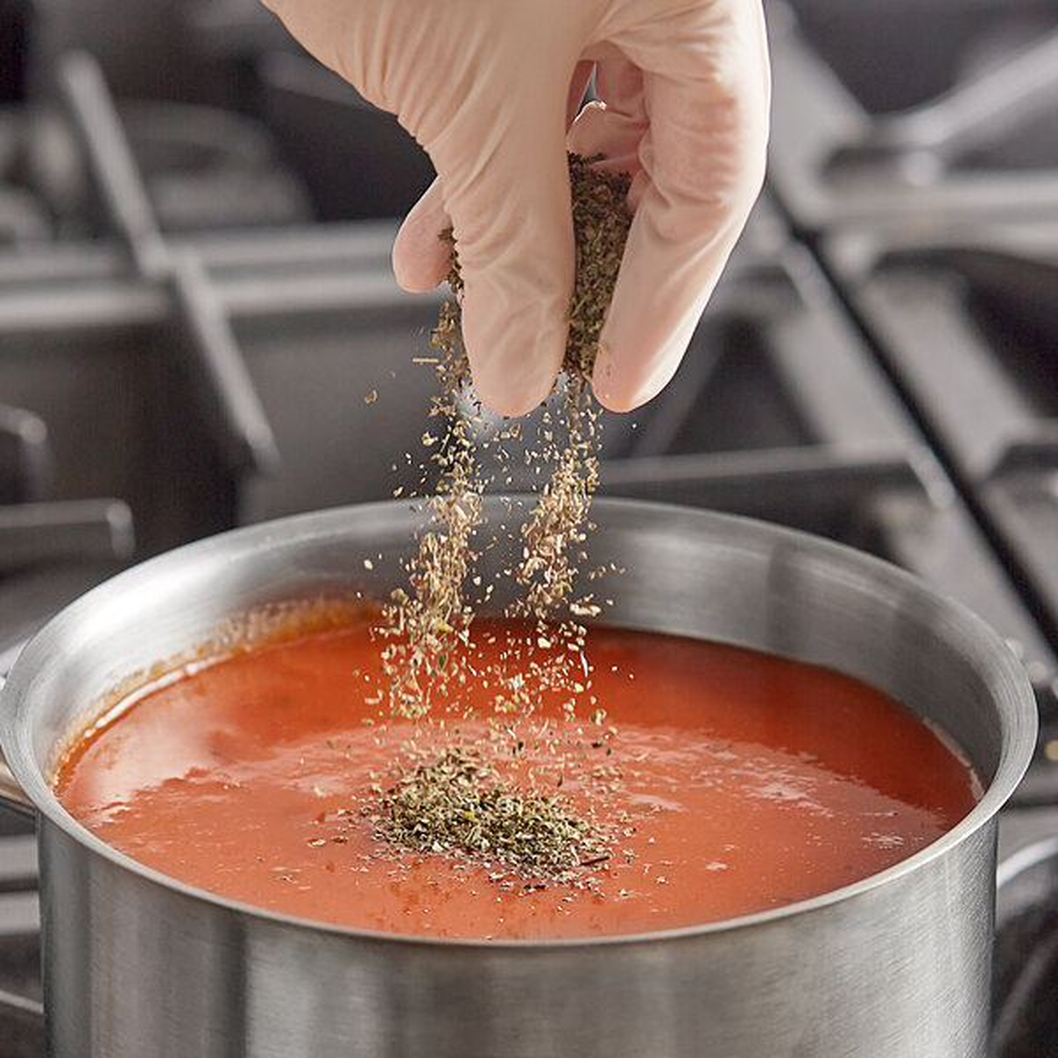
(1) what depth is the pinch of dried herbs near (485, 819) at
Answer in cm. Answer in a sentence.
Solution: The camera is separated from the pinch of dried herbs near (485, 819) by 52.0 centimetres.
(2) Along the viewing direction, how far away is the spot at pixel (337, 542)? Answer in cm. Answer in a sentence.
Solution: The camera sees the spot at pixel (337, 542) at a depth of 58.4 centimetres.
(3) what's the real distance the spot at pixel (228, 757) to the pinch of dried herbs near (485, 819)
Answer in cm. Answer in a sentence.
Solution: Measured point to point, the spot at pixel (228, 757) and the pinch of dried herbs near (485, 819) are 6.6 centimetres apart.
